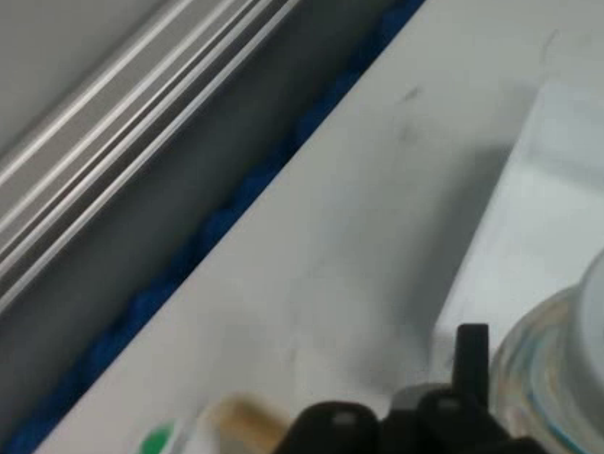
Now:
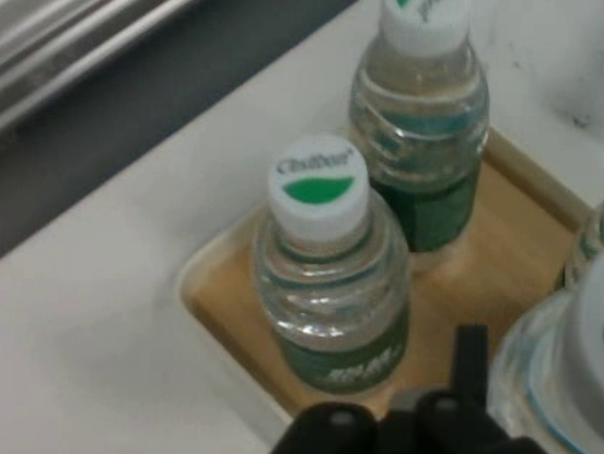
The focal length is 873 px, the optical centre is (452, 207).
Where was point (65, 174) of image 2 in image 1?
out of view
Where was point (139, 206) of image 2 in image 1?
out of view
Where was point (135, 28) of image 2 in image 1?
out of view
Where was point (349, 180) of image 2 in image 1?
out of view
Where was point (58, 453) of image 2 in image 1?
out of view
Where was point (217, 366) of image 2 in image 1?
out of view
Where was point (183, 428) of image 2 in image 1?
out of view
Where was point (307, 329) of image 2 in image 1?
out of view
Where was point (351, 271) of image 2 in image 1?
out of view
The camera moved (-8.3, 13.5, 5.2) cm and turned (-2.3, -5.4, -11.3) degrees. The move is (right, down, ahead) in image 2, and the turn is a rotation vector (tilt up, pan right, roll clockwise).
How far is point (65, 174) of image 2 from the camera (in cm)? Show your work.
In image 1: out of view, so can't triangulate
Depth by eye ≈ 55.8 cm
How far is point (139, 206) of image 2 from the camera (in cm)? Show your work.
In image 1: out of view, so can't triangulate
Depth by eye ≈ 46.2 cm
